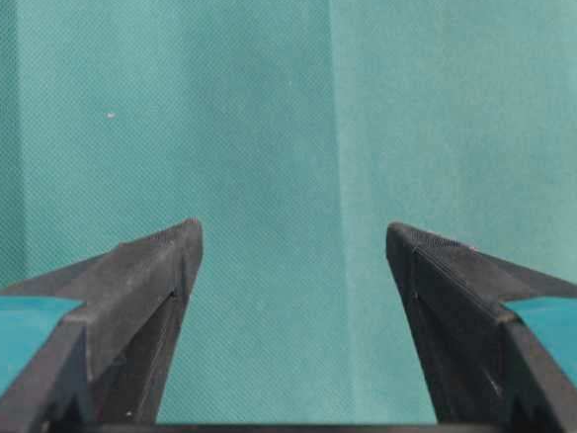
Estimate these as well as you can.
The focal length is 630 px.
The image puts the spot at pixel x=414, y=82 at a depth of 24.8 centimeters.
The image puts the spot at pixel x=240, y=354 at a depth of 23.6 centimeters.
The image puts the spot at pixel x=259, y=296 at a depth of 23.8 centimeters.
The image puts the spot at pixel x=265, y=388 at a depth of 23.6 centimeters.
